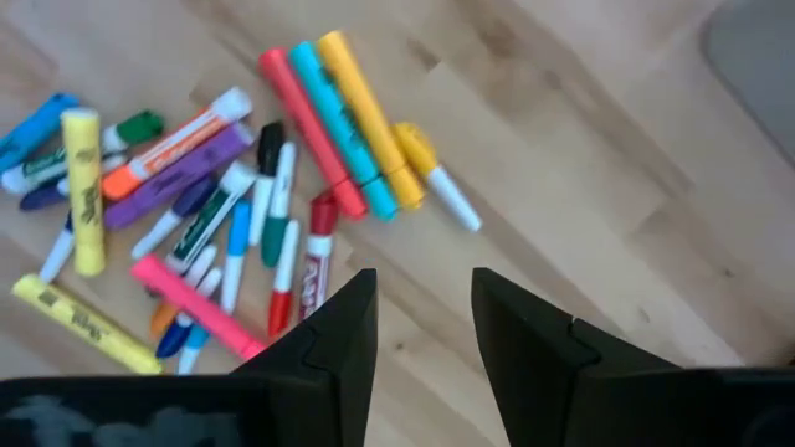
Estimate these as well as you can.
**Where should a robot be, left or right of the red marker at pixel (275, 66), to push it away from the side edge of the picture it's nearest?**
left

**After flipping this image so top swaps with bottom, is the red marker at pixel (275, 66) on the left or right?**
left

